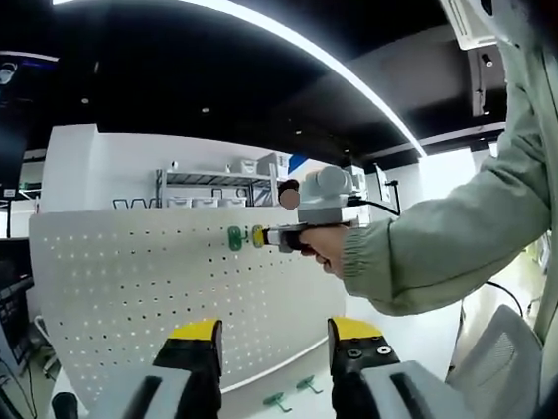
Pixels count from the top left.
more remote of the surface at <237, 229> and the surface at <310, 86> - the surface at <310, 86>
depth to the surface at <239, 179> - 295 centimetres
farther one between the surface at <315, 120> and the surface at <134, 176> - the surface at <315, 120>
depth reading for the surface at <403, 106> - 292 centimetres
distance camera to the surface at <271, 69> - 215 centimetres
the surface at <403, 106> to the surface at <237, 229> straight line - 391 centimetres
